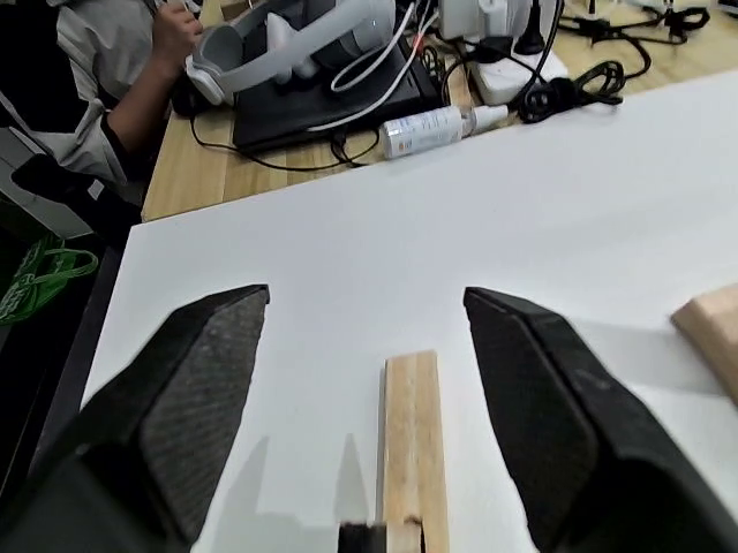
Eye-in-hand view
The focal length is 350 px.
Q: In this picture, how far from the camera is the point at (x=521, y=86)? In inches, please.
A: 15.9 inches
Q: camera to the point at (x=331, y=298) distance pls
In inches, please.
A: 12.3 inches
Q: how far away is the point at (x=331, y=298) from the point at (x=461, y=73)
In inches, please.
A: 14.7 inches
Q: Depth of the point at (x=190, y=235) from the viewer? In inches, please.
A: 15.3 inches
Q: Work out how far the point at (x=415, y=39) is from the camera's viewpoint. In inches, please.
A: 19.4 inches
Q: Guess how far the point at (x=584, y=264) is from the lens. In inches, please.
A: 11.4 inches
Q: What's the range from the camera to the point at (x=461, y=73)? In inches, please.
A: 18.6 inches
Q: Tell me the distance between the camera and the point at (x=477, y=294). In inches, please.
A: 3.6 inches
